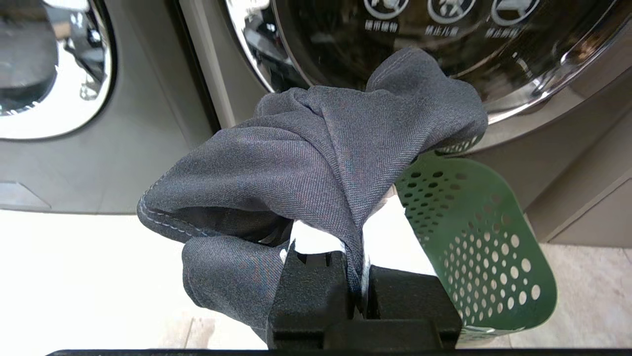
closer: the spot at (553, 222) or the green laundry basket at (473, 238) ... The green laundry basket at (473, 238).
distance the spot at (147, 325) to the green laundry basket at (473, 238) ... 679 millimeters.
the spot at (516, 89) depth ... 455 millimeters.
